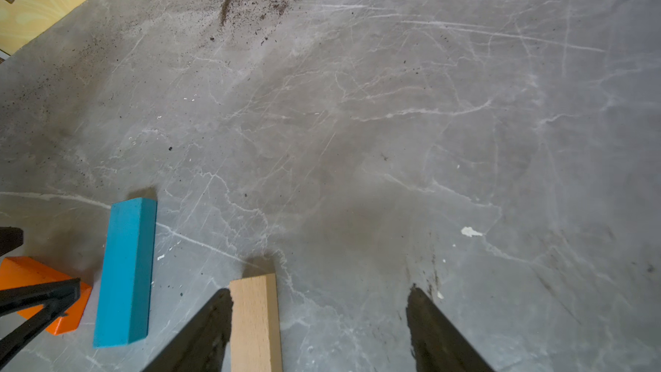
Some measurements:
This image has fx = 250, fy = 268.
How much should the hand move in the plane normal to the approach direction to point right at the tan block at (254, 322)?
Move the gripper 3.5 centimeters left and 5.4 centimeters down.

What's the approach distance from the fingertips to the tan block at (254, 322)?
2.7 centimeters along the approach axis.

